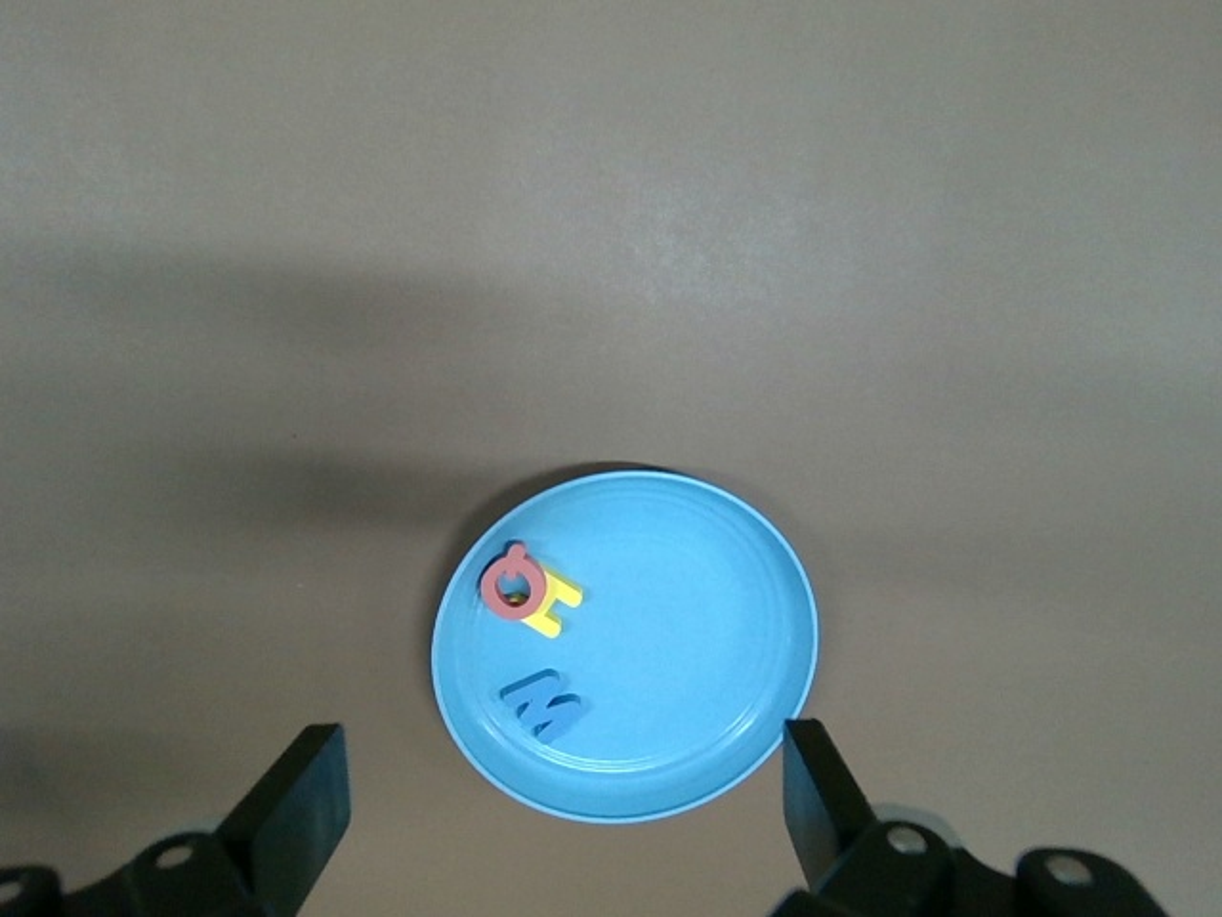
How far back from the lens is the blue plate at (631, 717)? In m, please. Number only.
0.404

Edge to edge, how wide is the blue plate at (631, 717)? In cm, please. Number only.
19.5

